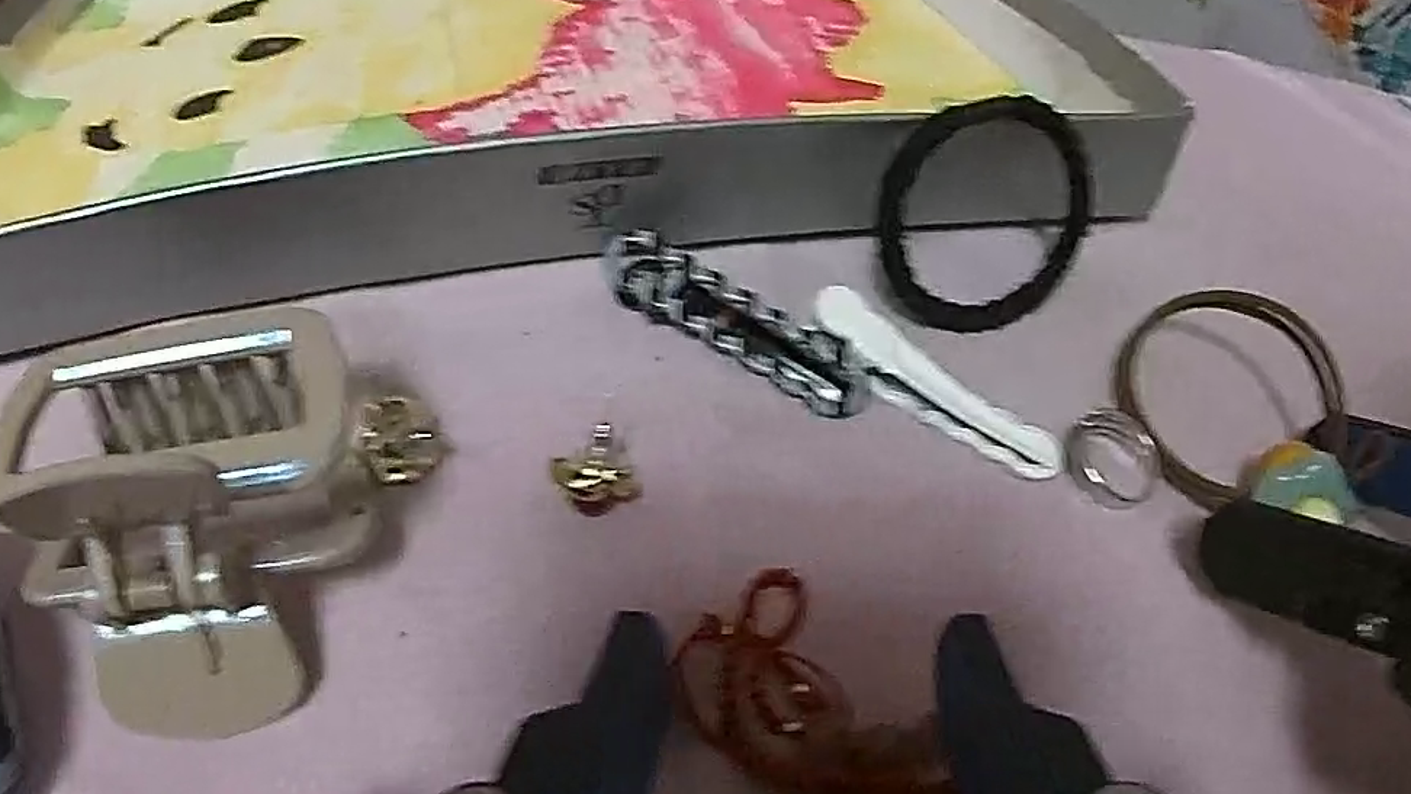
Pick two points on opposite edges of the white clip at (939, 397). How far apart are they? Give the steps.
Real size ≈ 5.6 cm
Endpoints: (815, 306), (1050, 478)
Size in pixels = √((1050 - 815)² + (478 - 306)²) = 291 px
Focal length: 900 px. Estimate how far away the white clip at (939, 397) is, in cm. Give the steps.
Distance from the camera = focal length × real size / size in pixels = 900 × 5.6 / 291 = 17.3 cm
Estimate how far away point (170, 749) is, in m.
0.099
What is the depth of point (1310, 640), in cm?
15.2
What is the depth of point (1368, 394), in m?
0.214
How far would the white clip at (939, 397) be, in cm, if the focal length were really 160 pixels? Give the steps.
Distance from the camera = focal length × real size / size in pixels = 160 × 5.6 / 291 = 3.1 cm
